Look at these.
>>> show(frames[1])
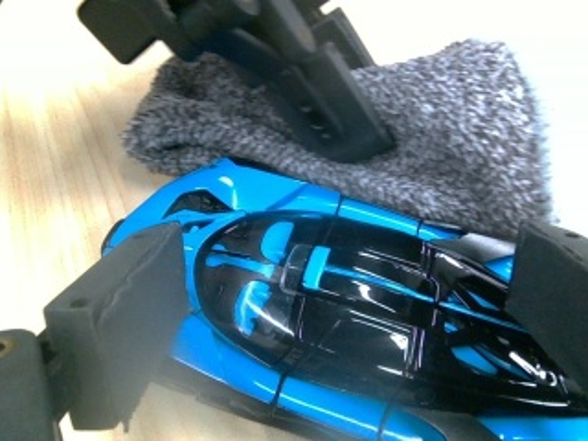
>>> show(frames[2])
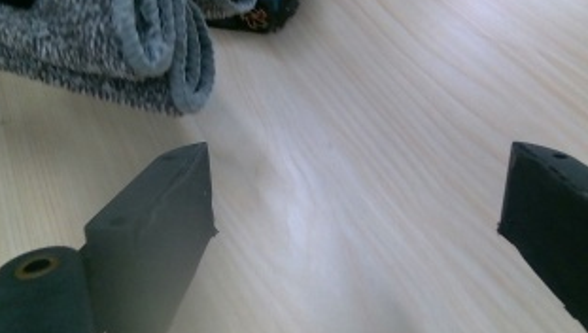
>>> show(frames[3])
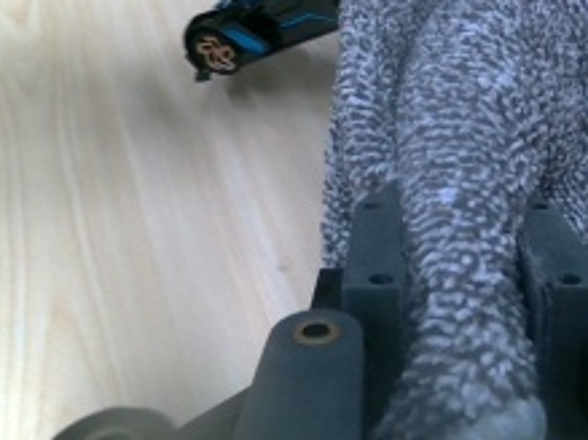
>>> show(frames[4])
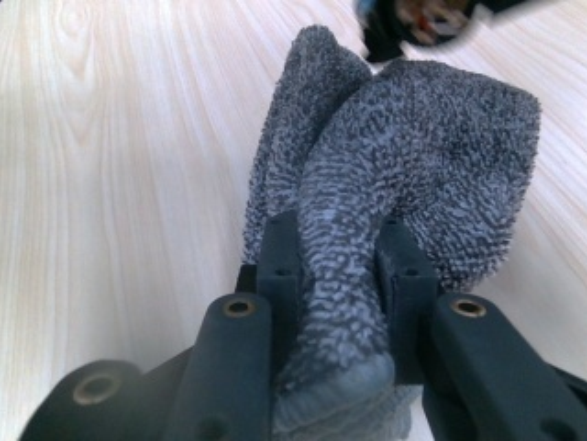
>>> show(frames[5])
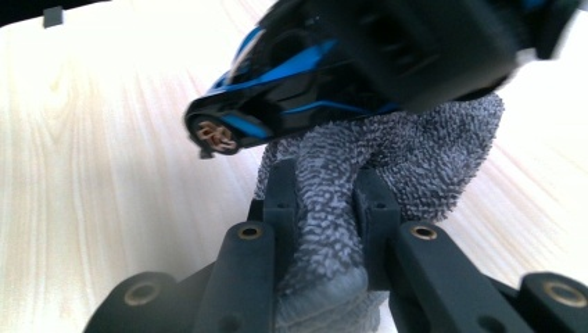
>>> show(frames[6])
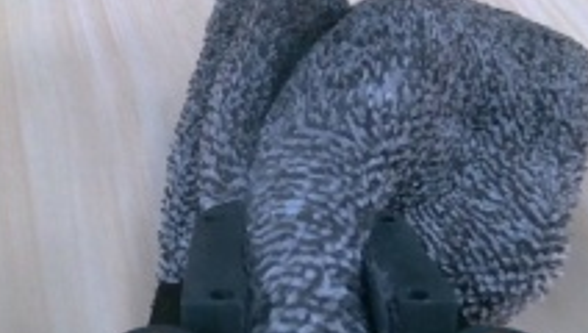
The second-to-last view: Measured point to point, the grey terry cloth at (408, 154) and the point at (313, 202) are 1.5 inches apart.
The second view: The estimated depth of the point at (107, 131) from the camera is 8.2 inches.
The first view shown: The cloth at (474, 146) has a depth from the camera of 4.2 inches.
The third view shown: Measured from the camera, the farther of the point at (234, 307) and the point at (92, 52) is the point at (92, 52).
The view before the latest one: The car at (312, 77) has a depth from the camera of 3.5 inches.
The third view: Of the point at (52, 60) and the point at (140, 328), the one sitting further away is the point at (52, 60).
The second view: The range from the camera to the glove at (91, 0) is 4.2 inches.
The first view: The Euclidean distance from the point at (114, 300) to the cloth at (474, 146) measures 3.8 inches.
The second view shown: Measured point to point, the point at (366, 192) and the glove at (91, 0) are 5.0 inches apart.
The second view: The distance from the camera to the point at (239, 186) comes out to 7.5 inches.
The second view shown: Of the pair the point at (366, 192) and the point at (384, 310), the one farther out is the point at (366, 192).
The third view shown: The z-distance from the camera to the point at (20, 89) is 12.8 inches.
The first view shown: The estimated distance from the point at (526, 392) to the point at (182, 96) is 5.1 inches.
